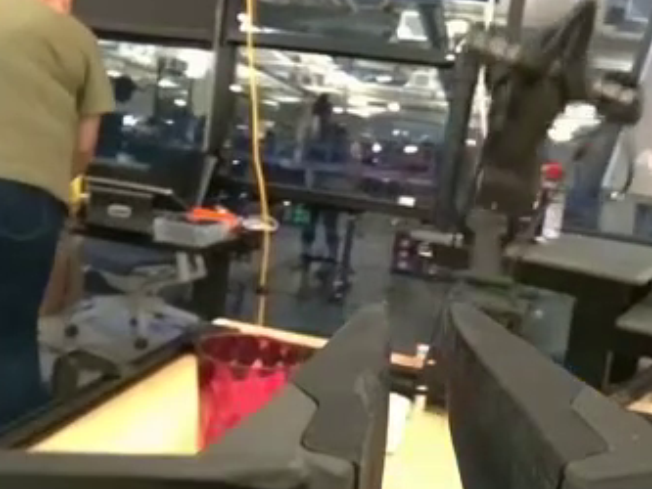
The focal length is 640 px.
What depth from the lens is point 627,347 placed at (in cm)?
115.5

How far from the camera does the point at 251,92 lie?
3348 mm

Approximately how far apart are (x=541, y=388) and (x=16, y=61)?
184.8 cm

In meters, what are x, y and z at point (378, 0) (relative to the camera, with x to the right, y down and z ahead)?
(0.270, -1.233, 3.152)

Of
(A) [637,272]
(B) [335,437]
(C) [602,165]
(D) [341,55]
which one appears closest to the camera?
(B) [335,437]

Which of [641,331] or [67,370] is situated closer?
[67,370]

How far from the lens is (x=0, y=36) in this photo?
1645 millimetres

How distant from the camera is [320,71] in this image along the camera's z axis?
3.339 meters

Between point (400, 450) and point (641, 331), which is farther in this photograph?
point (641, 331)

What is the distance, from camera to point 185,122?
3437 millimetres

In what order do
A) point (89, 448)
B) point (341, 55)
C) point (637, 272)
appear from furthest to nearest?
point (341, 55) → point (637, 272) → point (89, 448)

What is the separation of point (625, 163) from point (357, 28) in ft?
7.516

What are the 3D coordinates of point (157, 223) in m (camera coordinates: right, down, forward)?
(-0.547, -0.068, 2.101)

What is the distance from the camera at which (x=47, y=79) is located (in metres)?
1.690

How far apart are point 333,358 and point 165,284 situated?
344.3 cm

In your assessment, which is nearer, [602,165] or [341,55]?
[602,165]

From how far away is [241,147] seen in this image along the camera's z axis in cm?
343.2

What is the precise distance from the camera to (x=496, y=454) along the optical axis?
7.8 cm

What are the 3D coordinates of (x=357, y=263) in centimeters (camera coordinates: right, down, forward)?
(17.7, 10.0, 348.6)

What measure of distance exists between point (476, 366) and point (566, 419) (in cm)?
1.9

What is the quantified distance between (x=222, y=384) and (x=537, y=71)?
410 mm

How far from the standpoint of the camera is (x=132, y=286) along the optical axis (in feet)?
11.566

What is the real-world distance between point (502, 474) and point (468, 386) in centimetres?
1.5
